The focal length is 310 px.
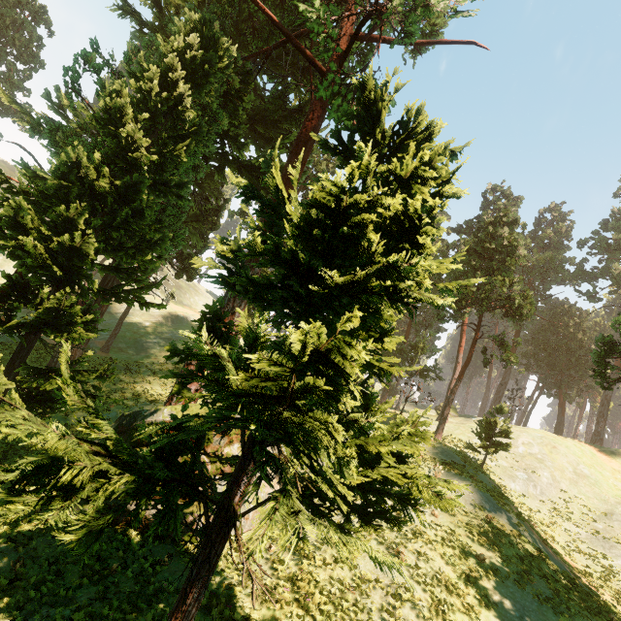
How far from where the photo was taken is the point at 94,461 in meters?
5.15

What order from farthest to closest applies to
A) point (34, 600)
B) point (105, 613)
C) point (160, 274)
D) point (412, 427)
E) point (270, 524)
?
point (160, 274) > point (34, 600) > point (105, 613) > point (412, 427) > point (270, 524)

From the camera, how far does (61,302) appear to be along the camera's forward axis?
36.6ft

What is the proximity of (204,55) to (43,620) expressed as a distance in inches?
884

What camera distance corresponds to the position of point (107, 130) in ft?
40.8

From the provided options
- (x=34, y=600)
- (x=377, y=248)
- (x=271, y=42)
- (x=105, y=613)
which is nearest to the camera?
(x=377, y=248)

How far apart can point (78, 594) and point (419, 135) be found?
17328 millimetres

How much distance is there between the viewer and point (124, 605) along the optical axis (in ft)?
30.6

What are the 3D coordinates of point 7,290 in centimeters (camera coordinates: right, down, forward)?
(-1358, -89, 1391)

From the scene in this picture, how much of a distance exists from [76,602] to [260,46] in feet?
112

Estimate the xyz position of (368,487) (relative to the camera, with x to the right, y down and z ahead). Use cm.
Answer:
(131, 401, 703)

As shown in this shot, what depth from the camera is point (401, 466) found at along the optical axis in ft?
22.8

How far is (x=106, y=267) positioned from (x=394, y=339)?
13785 mm

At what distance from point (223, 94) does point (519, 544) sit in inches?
1250

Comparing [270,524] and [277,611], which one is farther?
[277,611]

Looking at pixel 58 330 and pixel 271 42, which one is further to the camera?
pixel 271 42

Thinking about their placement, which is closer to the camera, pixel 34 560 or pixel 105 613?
pixel 105 613

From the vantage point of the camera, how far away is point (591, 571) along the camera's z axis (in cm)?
1948

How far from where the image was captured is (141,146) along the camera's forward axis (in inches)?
497

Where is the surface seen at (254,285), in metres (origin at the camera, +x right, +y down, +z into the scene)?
(-0.99, -0.44, 5.52)

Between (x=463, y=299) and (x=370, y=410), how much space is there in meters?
24.7

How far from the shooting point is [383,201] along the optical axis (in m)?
5.24

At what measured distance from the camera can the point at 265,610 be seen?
9.92 m
